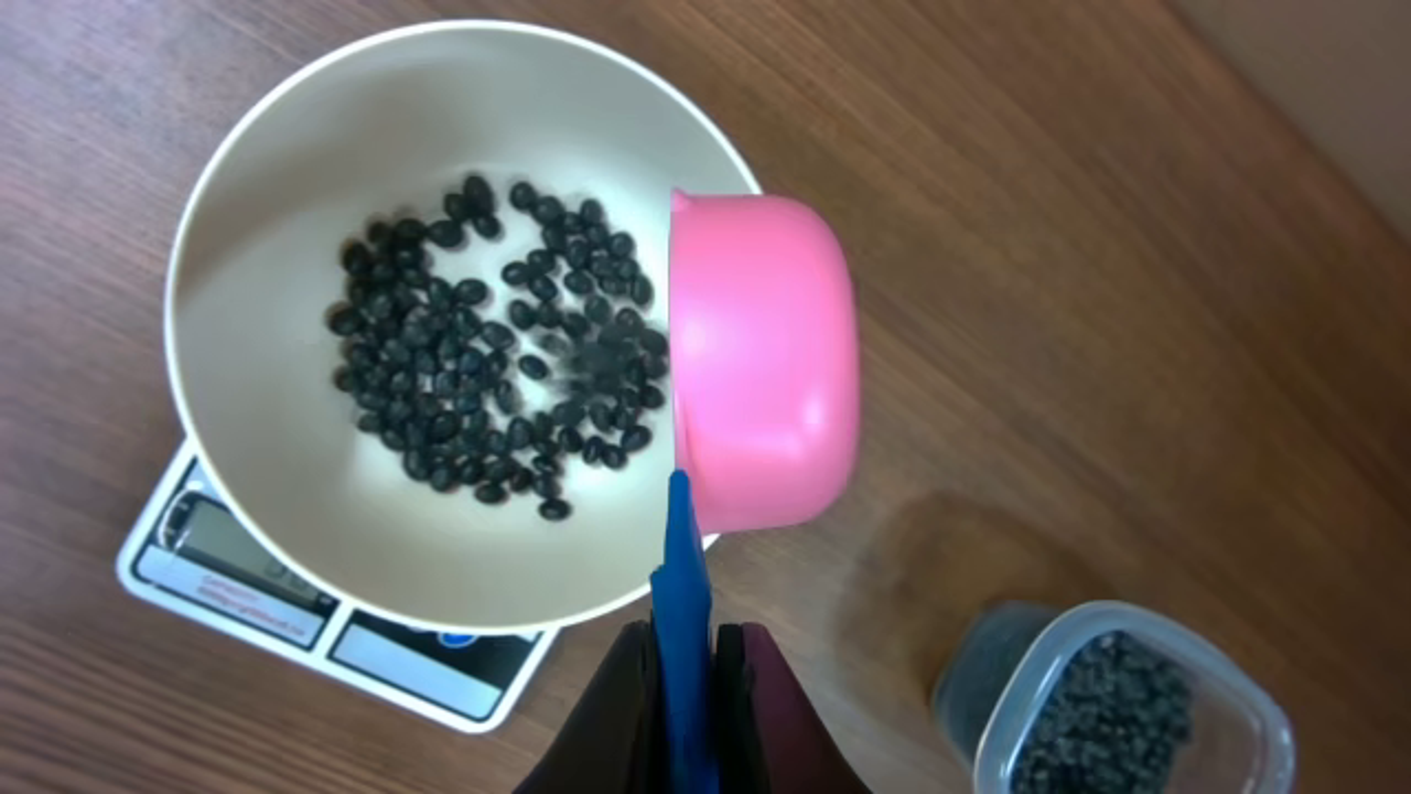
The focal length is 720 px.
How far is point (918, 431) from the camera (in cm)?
35.0
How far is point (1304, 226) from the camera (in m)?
0.407
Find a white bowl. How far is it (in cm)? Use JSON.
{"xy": [444, 100], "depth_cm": 21.1}
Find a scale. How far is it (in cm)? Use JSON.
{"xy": [199, 565], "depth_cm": 25.5}
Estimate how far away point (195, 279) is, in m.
0.180
